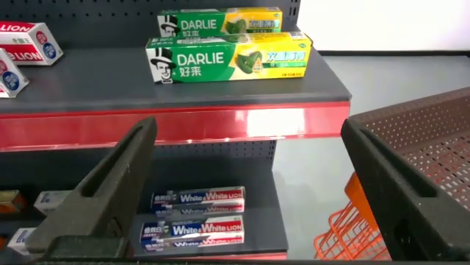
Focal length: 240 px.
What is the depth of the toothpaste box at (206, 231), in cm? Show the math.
Real size ≈ 24.1 cm
Opposite edges: (140, 237), (243, 228)
Size in the image = √((243 - 140)² + (237 - 228)²) = 103 px
Distance from the camera = focal length × real size / size in the image = 240 × 24.1 / 103 = 56.2 cm
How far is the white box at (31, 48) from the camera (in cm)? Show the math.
Real size ≈ 5.3 cm
Opposite edges: (31, 23), (31, 65)
Size in the image = 65 - 23 = 42 px
Distance from the camera = focal length × real size / size in the image = 240 × 5.3 / 42 = 30.3 cm
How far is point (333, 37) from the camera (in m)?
2.828
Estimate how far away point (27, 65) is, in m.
0.334
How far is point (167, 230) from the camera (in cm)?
55.8
